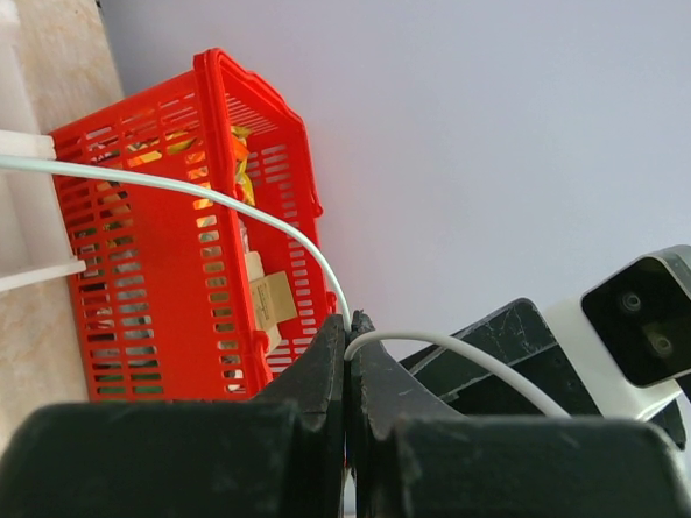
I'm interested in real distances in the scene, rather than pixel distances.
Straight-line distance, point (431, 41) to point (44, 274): 58.7 cm.
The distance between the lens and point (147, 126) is 47.8 cm.
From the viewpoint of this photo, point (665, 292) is 16.4 cm away.
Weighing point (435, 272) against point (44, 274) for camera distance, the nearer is point (44, 274).
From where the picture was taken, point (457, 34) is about 66.7 cm away.
